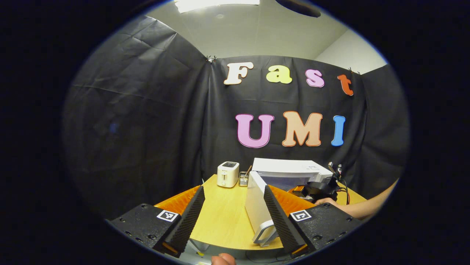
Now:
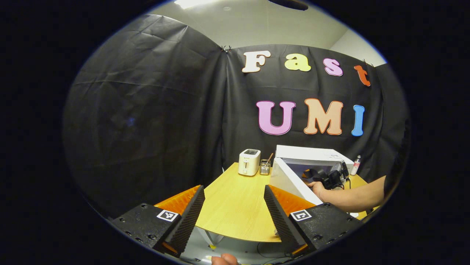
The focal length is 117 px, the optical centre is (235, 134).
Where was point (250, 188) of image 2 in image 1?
[229, 199]
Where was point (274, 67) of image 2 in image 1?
[255, 80]
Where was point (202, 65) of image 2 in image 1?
[185, 75]
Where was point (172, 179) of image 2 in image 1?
[152, 189]
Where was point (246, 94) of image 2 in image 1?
[226, 107]
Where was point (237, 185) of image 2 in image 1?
[216, 197]
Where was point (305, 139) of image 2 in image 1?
[283, 151]
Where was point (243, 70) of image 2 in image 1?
[225, 82]
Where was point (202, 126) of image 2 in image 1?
[181, 138]
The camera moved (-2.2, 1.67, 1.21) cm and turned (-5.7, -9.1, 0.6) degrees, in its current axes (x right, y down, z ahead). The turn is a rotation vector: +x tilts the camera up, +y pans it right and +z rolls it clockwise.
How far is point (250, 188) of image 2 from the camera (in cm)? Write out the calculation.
Same point in image 1: (229, 199)
Lens distortion: too large to triangulate
Estimated depth: about 54.1 cm
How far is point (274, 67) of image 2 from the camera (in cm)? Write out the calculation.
Same point in image 1: (255, 80)
Lens distortion: too large to triangulate
Estimated depth: about 80.4 cm
